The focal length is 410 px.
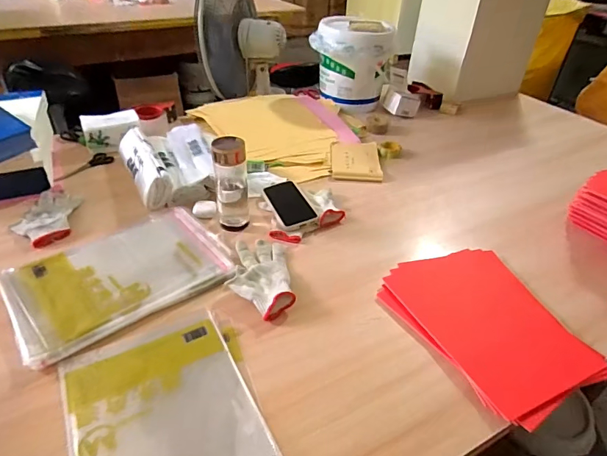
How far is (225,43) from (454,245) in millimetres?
1133

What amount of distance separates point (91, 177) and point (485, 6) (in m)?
1.299

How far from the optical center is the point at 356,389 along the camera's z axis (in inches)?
23.30

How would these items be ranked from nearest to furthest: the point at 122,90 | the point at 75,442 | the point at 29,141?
1. the point at 75,442
2. the point at 29,141
3. the point at 122,90

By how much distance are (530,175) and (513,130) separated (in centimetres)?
42.1

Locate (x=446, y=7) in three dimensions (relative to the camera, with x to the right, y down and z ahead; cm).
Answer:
(50.6, -77.9, 145.7)

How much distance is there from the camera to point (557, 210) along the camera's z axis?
945 mm

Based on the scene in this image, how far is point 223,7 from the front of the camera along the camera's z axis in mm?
1404

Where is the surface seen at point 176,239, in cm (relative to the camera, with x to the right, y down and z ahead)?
(-25.1, 2.2, 81.2)

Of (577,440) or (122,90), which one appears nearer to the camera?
(577,440)

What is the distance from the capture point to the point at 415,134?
1264mm

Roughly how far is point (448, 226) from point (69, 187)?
0.875 m

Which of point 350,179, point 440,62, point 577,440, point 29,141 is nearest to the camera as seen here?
point 29,141

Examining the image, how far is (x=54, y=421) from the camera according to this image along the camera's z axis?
53.1cm

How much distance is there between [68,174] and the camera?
1001mm

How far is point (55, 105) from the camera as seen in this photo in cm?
203.9

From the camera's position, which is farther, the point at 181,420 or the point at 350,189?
the point at 350,189

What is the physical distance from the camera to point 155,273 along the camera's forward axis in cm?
73.8

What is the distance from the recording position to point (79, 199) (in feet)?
3.043

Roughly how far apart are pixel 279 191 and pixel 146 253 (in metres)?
0.321

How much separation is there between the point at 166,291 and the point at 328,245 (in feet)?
1.048

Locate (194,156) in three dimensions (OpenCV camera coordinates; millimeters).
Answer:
(-261, -171, 984)

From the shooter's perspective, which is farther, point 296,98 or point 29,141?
point 296,98
